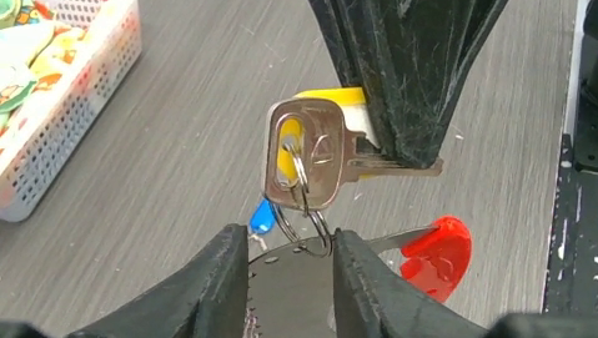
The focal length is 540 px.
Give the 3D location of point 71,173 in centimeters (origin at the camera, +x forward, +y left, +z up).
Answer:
(59.5, 25.2, -0.5)

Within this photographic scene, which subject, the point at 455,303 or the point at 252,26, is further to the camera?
the point at 252,26

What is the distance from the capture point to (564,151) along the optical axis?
0.526 metres

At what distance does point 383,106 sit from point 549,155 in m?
0.461

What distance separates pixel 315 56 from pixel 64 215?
33.7 centimetres

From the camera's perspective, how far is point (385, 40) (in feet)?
0.387

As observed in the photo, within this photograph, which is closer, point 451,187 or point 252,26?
point 451,187

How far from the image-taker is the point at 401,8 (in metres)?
0.119

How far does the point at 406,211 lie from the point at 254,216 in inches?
5.75

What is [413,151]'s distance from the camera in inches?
4.99

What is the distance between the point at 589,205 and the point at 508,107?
0.133 m

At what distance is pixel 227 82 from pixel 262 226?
21.2 centimetres

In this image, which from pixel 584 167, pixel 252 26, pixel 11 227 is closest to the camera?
pixel 584 167

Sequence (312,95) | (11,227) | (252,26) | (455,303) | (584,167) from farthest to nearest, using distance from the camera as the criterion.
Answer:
(252,26), (11,227), (584,167), (455,303), (312,95)

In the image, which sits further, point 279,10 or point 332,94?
point 279,10

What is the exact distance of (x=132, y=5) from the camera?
61.1 centimetres

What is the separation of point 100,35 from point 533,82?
468 mm

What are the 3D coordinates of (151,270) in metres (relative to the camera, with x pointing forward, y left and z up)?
(0.510, 0.140, -0.096)

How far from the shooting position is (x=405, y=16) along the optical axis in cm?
12.0

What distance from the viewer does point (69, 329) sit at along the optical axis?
484mm

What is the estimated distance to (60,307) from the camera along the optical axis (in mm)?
499

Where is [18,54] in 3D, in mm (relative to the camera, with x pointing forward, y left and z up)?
(636, 333, 136)

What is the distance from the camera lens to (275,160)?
0.119 metres
